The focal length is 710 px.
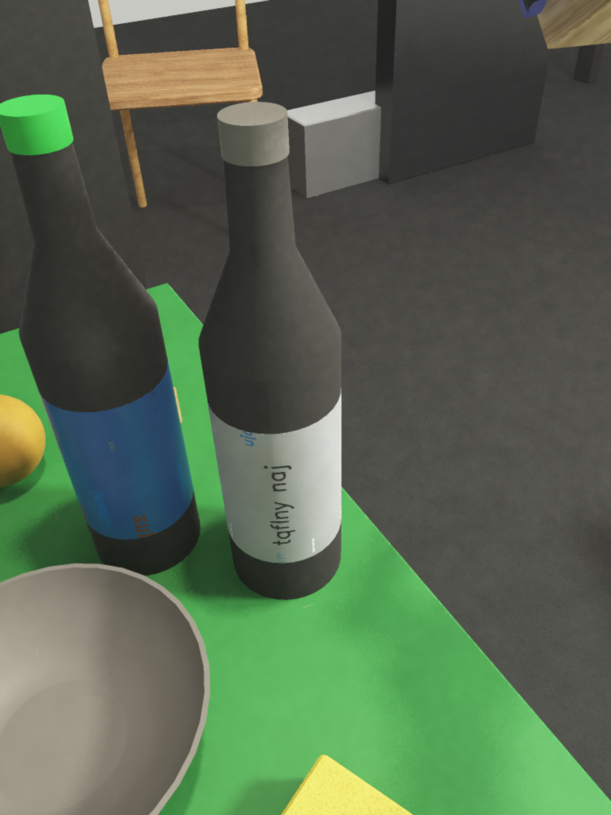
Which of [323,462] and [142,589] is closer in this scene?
[323,462]

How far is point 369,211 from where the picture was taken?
7.455ft

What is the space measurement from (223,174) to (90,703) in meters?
2.356

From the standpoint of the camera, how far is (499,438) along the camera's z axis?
1.453m

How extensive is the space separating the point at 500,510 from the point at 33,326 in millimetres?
1093

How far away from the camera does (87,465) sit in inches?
16.42

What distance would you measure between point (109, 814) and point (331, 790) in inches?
4.59

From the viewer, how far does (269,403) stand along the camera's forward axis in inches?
14.01

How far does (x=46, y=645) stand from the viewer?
0.434 m

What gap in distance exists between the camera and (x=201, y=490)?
545 mm

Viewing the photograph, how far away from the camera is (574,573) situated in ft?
3.930

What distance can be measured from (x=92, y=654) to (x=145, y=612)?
0.143 ft

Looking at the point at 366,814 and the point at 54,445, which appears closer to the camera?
the point at 366,814

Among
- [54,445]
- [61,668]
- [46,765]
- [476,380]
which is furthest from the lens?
[476,380]

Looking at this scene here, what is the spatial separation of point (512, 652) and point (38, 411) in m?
0.819

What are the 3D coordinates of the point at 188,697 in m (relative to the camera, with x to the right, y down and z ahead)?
(-0.065, 0.161, 0.390)

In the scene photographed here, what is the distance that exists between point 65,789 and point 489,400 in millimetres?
1301

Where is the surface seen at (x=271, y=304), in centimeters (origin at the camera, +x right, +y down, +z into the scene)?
(-1.6, -4.9, 33.6)

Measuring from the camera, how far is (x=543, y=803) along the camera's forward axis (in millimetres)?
369

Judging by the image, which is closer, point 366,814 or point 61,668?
point 366,814

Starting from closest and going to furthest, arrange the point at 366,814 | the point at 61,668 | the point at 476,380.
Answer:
the point at 366,814
the point at 61,668
the point at 476,380

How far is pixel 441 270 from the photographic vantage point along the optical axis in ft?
6.483

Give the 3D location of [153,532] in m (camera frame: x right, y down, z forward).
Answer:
(-0.099, 0.082, 0.461)
